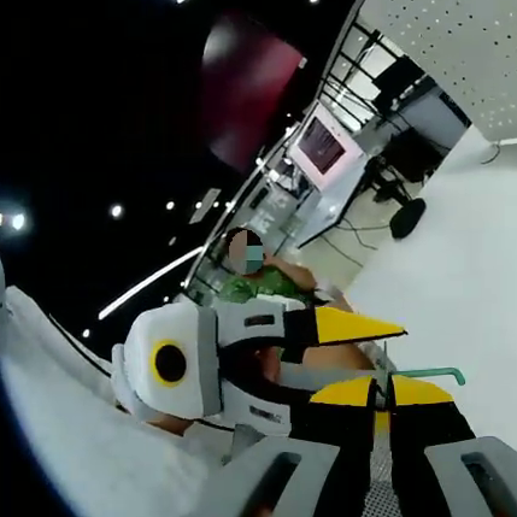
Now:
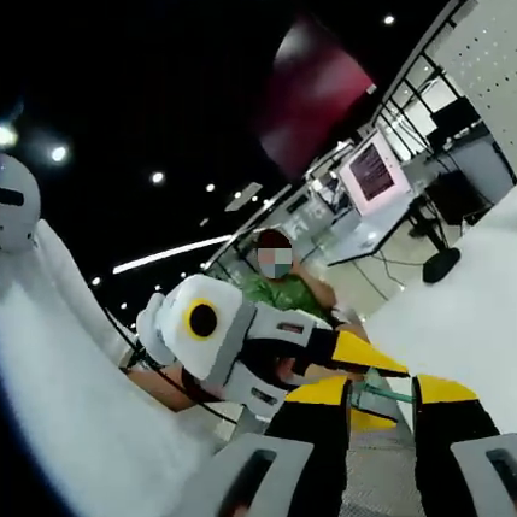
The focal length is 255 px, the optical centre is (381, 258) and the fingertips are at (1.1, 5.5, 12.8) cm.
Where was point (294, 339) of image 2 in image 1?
[269, 331]
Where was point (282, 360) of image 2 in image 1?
[265, 354]
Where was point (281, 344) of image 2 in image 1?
[257, 340]
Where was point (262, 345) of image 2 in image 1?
[238, 348]
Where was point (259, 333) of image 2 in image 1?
[230, 338]
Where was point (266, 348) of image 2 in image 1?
[245, 350]
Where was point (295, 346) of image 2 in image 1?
[274, 338]
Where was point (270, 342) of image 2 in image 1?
[245, 343]
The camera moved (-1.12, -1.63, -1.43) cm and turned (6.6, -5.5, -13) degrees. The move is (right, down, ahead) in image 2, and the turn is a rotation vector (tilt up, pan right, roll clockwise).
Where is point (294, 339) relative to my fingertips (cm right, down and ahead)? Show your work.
In image 1: (269, 331)
Lens distortion: too large to triangulate
Depth ≈ 16.5 cm
Right of the camera ≈ -6.1 cm
Down from the camera ≈ 5.7 cm
From the fingertips = (right, down, depth) − fingertips = (-6.1, 5.7, 16.5) − (1.1, 5.5, 12.8) = (-7.2, 0.2, 3.7) cm
Between the fingers? no
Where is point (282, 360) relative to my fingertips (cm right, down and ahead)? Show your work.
In image 1: (265, 354)
Lens distortion: too large to triangulate
Depth ≈ 19.3 cm
Right of the camera ≈ -8.4 cm
Down from the camera ≈ 8.7 cm
From the fingertips = (right, down, depth) − fingertips = (-8.4, 8.7, 19.3) − (1.1, 5.5, 12.8) = (-9.5, 3.2, 6.5) cm
Between the fingers? no
